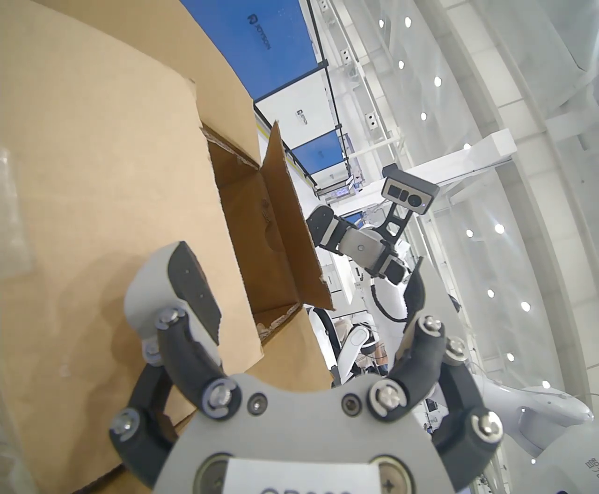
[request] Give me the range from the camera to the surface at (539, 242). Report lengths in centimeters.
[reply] 424.3 centimeters
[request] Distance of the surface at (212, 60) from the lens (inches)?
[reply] 10.5 inches
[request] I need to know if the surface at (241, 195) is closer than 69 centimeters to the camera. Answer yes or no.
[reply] Yes
